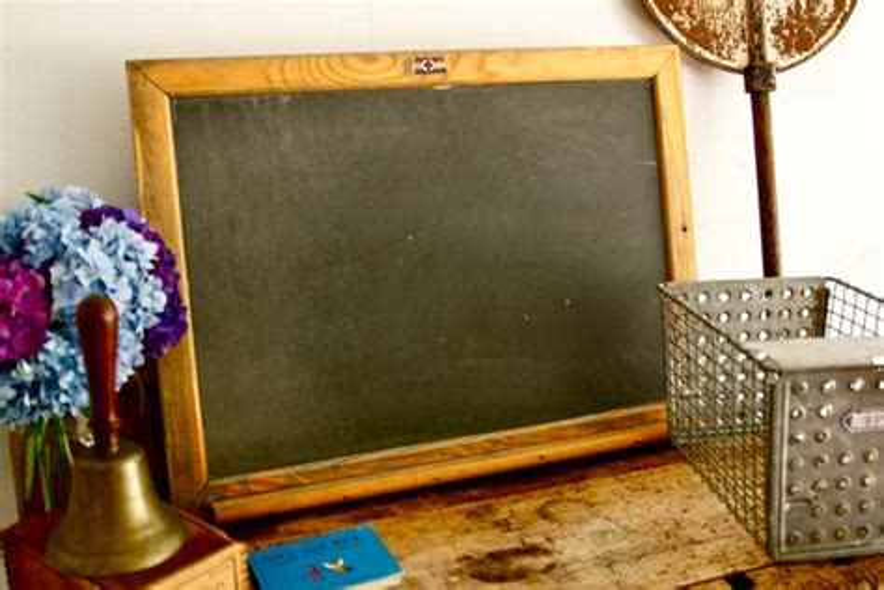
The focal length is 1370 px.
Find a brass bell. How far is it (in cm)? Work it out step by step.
Pixel: (110, 475)
Endpoints: (96, 295), (118, 572)
Size in the image = √((118 − 96)² + (572 − 295)²) = 278 px
Real size ≈ 23.7 cm
Depth = focal length × real size / size in the image = 1370 × 23.7 / 278 = 116.8 cm
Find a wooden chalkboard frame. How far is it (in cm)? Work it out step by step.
Pixel: (385, 75)
Endpoints: (166, 417), (676, 70)
Size in the image = √((676 − 166)² + (417 − 70)²) = 617 px
Real size ≈ 65.6 cm
Depth = focal length × real size / size in the image = 1370 × 65.6 / 617 = 145.7 cm
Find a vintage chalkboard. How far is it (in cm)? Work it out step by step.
Pixel: (409, 266)
Endpoints: (191, 316), (689, 204)
Size in the image = √((689 − 191)² + (316 − 204)²) = 510 px
Real size ≈ 55.9 cm
Depth = focal length × real size / size in the image = 1370 × 55.9 / 510 = 150.2 cm
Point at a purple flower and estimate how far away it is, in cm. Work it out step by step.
Pixel: (161, 271)
Endpoints: (112, 206), (178, 340)
Size in the image = √((178 − 112)² + (340 − 206)²) = 149 px
Real size ≈ 14.4 cm
Depth = focal length × real size / size in the image = 1370 × 14.4 / 149 = 132.4 cm
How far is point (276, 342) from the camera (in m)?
1.461
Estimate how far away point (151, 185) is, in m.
1.399
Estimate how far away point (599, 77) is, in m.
1.567
